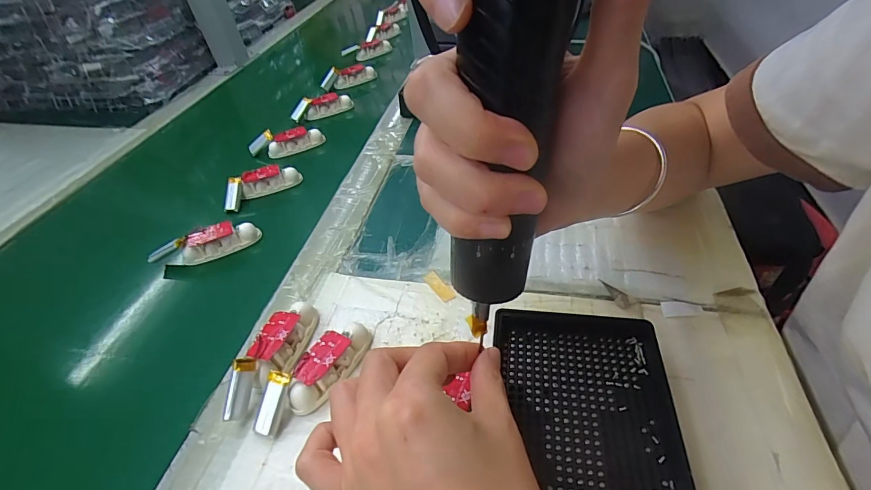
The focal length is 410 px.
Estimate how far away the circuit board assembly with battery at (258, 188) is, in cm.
41.3
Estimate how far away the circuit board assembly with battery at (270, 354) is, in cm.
25.8
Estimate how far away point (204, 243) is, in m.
0.347
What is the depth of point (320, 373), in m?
0.236
